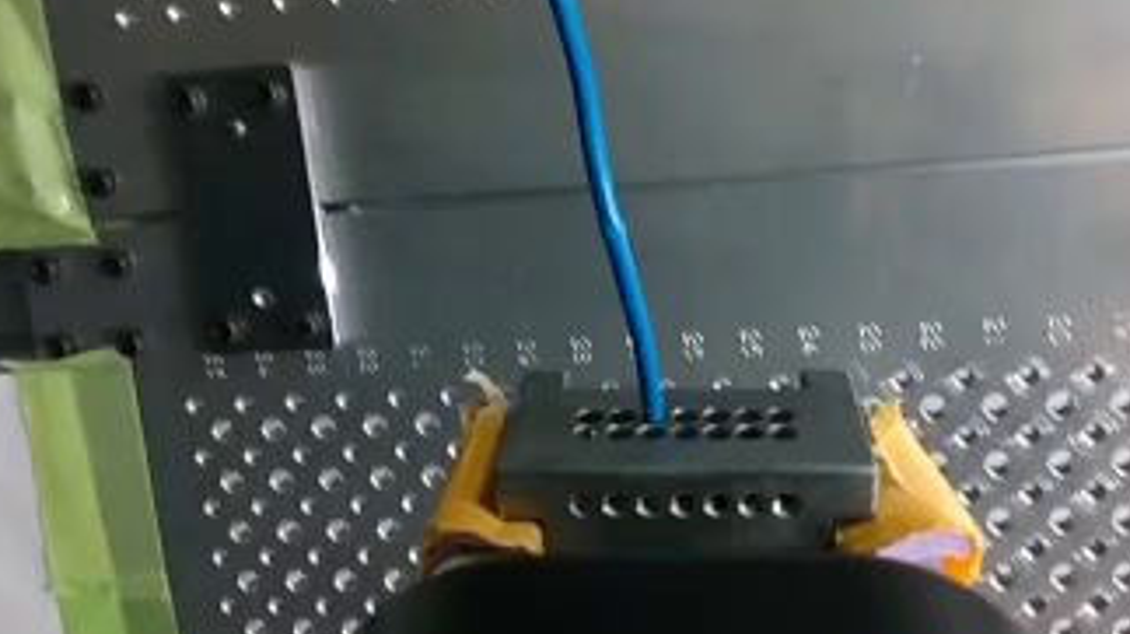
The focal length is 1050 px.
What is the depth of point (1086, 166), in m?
0.331
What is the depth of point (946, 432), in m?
0.355
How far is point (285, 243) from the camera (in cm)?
37.5
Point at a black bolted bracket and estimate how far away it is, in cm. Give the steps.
Position in the image: (232, 117)
Edges: (220, 71), (271, 346)
Span in pixels = sqrt((271 - 220)**2 + (346 - 71)**2) = 280 px
Actual span ~ 9.8 cm
Depth = focal length * actual span / span in pixels = 1050 * 9.8 / 280 = 36.8 cm
